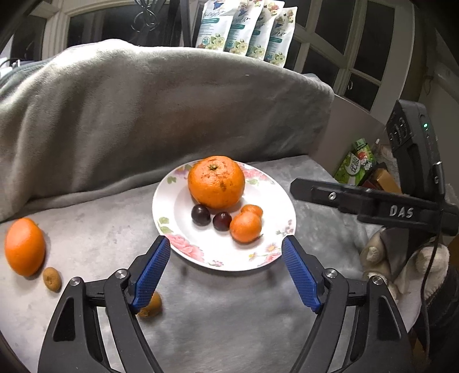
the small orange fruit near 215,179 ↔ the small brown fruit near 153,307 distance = 0.15 m.
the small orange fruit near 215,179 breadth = 0.07 m.
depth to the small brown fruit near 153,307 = 0.12 m.
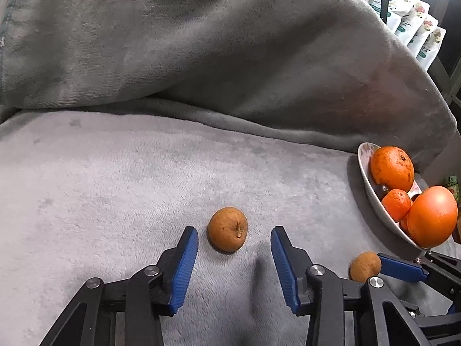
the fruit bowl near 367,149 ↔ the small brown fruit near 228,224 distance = 0.24 m.
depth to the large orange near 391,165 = 0.20 m.
